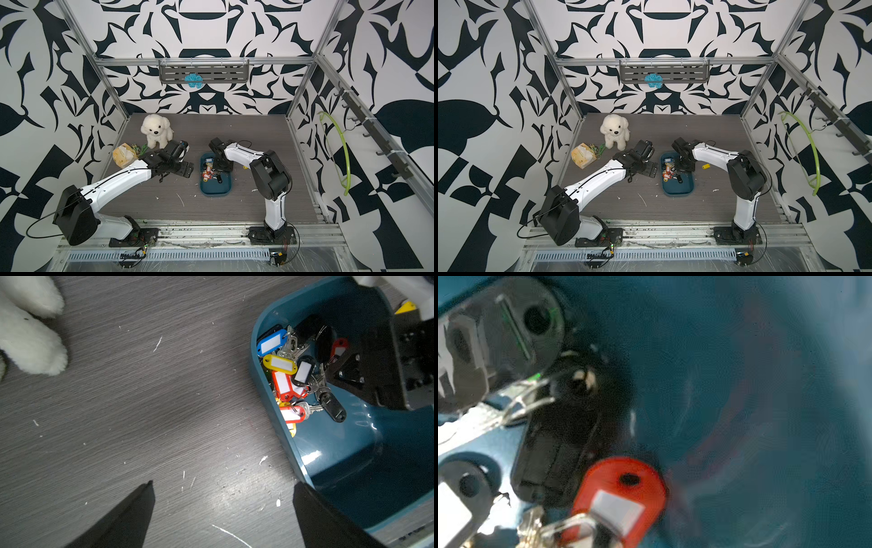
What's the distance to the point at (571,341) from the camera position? Approx. 7.7 centimetres.
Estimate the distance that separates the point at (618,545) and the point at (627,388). Approx. 4.6 centimetres.
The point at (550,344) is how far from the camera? Approx. 7.0 centimetres.
